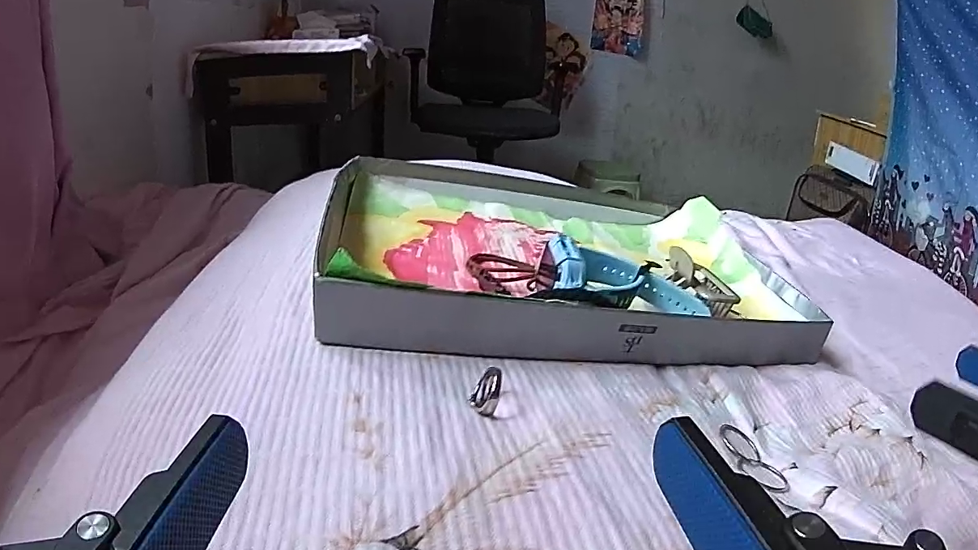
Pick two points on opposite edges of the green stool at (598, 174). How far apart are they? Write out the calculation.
True size ≈ 26.1 cm
Edges: (576, 169), (640, 184)
Apparent size = √((640 - 576)² + (184 - 169)²) = 66 px
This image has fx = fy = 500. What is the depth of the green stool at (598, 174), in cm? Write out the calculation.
Distance from the camera = focal length · true size / apparent size = 500 · 26.1 / 66 = 197.7 cm
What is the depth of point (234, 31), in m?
1.177
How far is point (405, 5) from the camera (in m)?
1.900
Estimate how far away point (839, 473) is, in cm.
17.8
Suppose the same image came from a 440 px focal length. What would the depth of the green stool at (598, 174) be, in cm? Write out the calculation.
Distance from the camera = focal length · true size / apparent size = 440 · 26.1 / 66 = 174.0 cm
